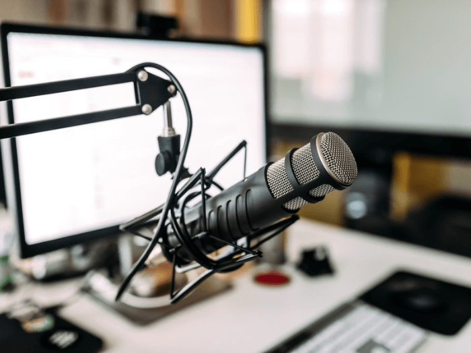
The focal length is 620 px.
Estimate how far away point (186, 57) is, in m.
0.914
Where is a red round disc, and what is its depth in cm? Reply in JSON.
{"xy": [272, 278], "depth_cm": 96.2}
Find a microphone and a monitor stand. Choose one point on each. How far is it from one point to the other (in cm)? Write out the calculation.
Microphone: at (263, 197), depth ~ 59.5 cm
Monitor stand: at (147, 289), depth ~ 88.7 cm
Difference across the image ~ 20.9 cm
Depth difference = 88.7 - 59.5 = 29.2 cm
Distance = sqrt(difference across the image**2 + depth difference**2) = sqrt(20.9**2 + 29.2**2) = 35.9 cm
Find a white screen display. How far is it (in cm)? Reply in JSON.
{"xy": [126, 146], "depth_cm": 87.9}
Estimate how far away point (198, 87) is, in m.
0.931
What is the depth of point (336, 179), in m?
0.560
